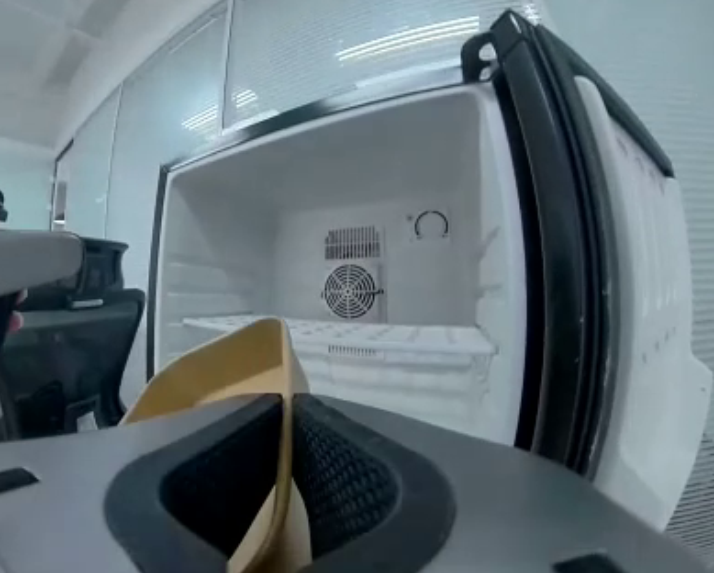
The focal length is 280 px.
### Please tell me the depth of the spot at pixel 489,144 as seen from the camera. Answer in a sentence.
Measured from the camera, the spot at pixel 489,144 is 19.3cm away.

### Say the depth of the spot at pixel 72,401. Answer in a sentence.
From the lens, the spot at pixel 72,401 is about 51.7cm away.

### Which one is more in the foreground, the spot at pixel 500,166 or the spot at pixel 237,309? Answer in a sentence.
When the spot at pixel 500,166 and the spot at pixel 237,309 are compared by distance to the camera, the closer is the spot at pixel 500,166.

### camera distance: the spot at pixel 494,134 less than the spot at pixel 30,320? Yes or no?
Yes

